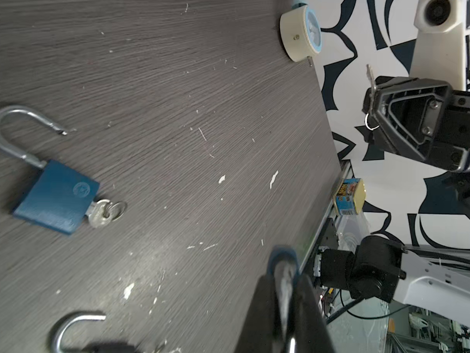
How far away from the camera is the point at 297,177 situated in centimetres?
46.6

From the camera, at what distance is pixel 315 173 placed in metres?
0.527

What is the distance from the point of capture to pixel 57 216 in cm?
19.9

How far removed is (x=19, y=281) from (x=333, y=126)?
2.109ft

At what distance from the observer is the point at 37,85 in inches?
7.91

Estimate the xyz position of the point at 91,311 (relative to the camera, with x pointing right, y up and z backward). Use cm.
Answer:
(-10.3, -9.2, -22.8)

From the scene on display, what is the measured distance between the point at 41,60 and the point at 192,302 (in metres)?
0.235

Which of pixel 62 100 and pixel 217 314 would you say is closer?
pixel 62 100

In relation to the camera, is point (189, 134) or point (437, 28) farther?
point (189, 134)

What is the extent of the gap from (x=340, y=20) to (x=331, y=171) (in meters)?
0.331

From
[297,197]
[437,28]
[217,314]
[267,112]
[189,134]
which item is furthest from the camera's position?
[297,197]

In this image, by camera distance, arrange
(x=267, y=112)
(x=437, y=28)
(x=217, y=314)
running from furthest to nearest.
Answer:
(x=267, y=112) > (x=217, y=314) > (x=437, y=28)

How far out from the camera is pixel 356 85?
1.884 ft

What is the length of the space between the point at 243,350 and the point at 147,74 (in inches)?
9.71

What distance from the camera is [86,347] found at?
22.6 centimetres

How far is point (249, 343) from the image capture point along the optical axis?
69 millimetres

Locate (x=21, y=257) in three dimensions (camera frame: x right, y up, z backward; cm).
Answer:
(-13.2, -4.5, -19.9)

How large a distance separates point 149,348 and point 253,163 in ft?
0.713

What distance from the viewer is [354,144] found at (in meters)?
0.652

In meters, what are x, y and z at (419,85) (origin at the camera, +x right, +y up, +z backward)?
(0.146, 0.066, -0.177)

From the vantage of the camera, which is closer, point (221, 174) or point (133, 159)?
point (133, 159)

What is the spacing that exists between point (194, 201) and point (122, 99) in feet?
0.384

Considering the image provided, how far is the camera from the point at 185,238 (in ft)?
0.941
